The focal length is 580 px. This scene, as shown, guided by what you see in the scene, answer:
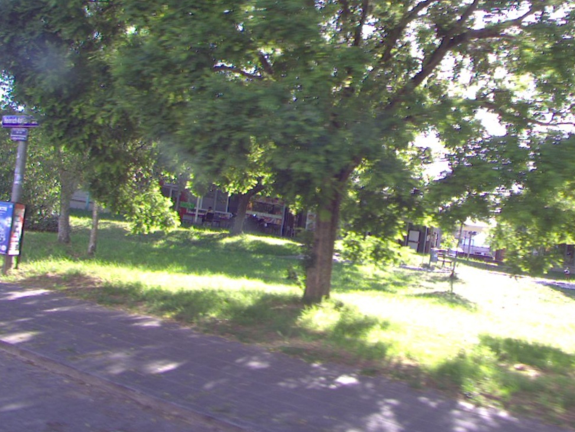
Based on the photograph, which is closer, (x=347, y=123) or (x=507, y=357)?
(x=347, y=123)

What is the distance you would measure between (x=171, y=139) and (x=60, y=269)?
242 inches

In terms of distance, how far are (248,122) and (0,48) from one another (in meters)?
5.12

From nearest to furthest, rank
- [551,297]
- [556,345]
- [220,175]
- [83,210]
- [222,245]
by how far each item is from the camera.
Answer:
[220,175], [556,345], [551,297], [222,245], [83,210]

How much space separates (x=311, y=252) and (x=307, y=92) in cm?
510

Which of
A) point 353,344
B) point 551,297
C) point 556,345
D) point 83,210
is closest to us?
point 353,344

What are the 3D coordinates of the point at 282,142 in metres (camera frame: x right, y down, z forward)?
(-0.04, -0.59, 4.88)

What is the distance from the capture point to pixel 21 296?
28.6 ft

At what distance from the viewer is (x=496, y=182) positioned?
545cm

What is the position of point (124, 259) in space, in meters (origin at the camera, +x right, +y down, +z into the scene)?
(-4.42, 1.14, 16.03)

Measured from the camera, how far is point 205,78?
5382 mm

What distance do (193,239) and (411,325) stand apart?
1773 cm

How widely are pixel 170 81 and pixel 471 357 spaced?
186 inches

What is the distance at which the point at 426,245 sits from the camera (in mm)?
52071

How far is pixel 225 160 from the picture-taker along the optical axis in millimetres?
5379

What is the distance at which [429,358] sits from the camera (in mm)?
6861

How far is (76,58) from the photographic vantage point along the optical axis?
8.78 meters

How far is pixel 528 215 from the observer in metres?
5.52

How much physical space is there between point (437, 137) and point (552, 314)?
13.8 metres

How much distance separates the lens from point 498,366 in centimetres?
693

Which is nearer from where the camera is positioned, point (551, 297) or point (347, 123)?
point (347, 123)

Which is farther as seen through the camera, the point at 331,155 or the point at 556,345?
the point at 556,345

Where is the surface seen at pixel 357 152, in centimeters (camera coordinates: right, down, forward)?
(68, -58, 564)
